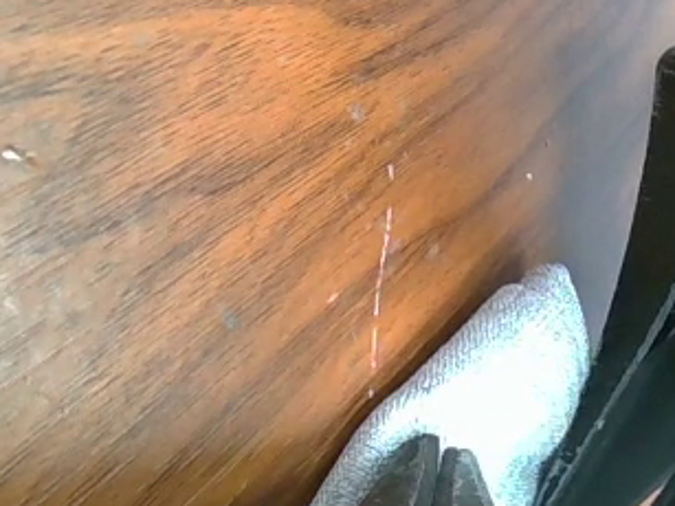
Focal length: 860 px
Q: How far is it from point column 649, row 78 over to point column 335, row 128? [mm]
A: around 147 mm
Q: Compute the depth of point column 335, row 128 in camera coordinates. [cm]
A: around 13.4 cm
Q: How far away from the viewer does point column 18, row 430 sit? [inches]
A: around 3.8 in
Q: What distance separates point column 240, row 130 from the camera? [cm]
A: around 11.9 cm
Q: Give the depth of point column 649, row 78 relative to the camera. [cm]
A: around 24.5 cm
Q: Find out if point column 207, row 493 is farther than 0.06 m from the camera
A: yes
